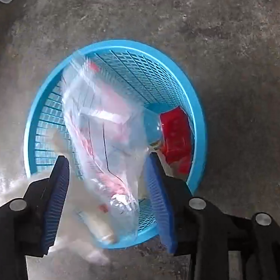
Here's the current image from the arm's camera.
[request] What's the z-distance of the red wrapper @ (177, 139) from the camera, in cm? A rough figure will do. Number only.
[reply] 40
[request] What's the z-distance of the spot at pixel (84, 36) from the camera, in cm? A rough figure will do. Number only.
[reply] 57
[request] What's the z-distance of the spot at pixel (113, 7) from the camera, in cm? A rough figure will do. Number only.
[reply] 54
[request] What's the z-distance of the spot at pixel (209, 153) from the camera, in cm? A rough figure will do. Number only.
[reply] 42
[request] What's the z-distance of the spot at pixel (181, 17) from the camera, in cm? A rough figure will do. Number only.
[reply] 46
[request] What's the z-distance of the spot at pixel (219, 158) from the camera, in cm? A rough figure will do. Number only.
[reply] 41
